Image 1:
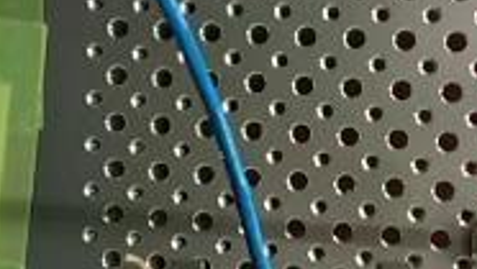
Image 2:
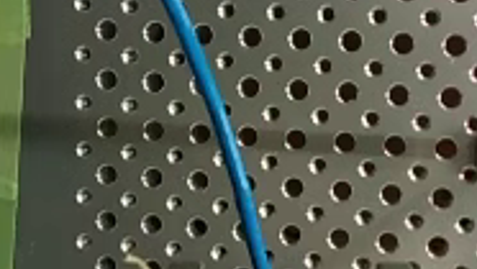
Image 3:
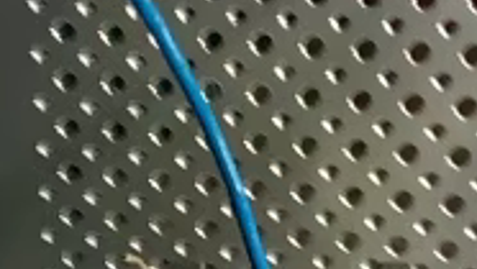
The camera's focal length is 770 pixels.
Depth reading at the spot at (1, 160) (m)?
The distance from the camera to the spot at (1, 160) comes out to 0.337 m.
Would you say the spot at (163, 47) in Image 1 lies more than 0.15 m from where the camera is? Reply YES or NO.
YES
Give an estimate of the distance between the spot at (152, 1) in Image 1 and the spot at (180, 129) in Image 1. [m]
As the crow flies, the spot at (152, 1) in Image 1 to the spot at (180, 129) in Image 1 is 0.055 m.
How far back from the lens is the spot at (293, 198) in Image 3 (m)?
From the lens, the spot at (293, 198) in Image 3 is about 0.315 m away.
